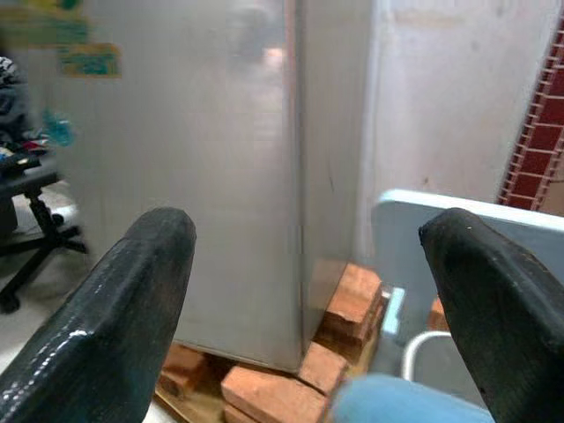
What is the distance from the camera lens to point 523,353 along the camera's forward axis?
0.203 feet

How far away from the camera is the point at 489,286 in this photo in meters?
0.071

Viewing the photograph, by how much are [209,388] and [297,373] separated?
0.332 metres

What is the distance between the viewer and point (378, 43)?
2.418 feet

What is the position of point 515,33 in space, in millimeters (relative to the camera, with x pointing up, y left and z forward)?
(307, -418, 631)

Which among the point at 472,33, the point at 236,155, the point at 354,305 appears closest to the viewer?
the point at 236,155

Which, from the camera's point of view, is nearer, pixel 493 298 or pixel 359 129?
pixel 493 298

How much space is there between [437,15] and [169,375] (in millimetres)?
1010

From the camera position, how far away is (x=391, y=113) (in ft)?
2.632

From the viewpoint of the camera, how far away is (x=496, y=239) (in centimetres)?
7.6

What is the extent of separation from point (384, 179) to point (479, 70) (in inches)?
12.16

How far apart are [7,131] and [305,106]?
1.077m

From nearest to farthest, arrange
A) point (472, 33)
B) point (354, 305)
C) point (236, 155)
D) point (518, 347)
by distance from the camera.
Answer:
1. point (518, 347)
2. point (236, 155)
3. point (472, 33)
4. point (354, 305)

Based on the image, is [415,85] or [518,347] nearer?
[518,347]

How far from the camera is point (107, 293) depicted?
0.061m

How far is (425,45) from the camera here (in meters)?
0.706

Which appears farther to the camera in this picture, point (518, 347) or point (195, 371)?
point (195, 371)

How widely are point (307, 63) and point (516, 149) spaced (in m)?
0.539

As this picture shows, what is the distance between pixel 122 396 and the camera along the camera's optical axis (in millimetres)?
63

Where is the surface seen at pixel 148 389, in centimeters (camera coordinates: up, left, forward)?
(-3.8, 2.7, 7.2)

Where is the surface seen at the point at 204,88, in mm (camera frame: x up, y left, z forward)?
(141, 93, 425)

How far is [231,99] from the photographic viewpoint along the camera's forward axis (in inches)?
16.41

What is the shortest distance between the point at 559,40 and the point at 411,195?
1.363 ft
